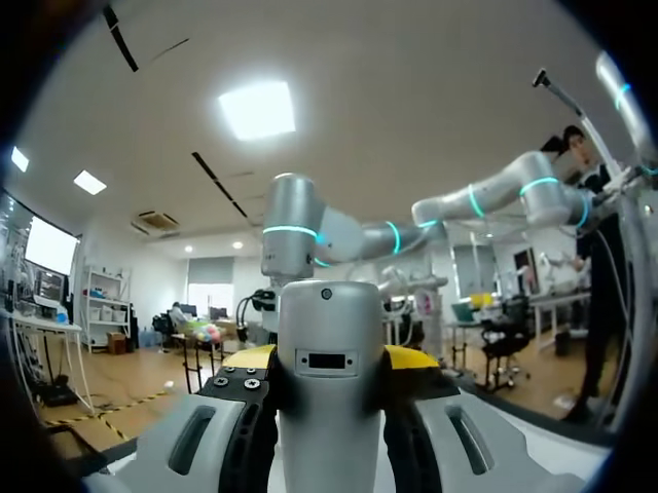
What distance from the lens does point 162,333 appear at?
3.433 metres

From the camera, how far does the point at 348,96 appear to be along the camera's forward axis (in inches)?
60.64

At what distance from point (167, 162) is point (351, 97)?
219.6cm

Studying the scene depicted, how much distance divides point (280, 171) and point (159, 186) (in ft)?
5.953

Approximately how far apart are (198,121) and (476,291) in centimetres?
579.1

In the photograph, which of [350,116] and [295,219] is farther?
[350,116]

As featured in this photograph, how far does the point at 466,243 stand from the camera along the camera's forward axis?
4.667 meters

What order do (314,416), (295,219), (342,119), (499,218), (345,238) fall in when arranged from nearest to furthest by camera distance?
(314,416) → (295,219) → (345,238) → (342,119) → (499,218)

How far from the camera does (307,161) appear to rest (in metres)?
2.410

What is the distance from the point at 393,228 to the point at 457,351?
2193 millimetres

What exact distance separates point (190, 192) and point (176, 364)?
285.0 cm

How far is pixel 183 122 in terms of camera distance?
56.65 inches

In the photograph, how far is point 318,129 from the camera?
1.935 m

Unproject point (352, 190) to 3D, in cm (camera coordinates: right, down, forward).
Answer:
(26.4, -93.2, 308.7)

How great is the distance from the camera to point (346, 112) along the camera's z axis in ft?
5.677

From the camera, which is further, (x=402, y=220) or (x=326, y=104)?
(x=402, y=220)

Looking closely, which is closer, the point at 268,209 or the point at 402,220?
the point at 268,209

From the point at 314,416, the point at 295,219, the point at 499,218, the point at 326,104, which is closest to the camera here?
the point at 314,416

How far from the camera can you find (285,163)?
2.397 metres

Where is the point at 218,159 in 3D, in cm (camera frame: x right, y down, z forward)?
(-134.1, -109.9, 210.3)

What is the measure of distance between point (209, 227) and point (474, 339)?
5.357 m

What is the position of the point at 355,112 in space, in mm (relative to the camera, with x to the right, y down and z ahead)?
(198, -1333, 1728)

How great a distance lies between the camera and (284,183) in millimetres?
378
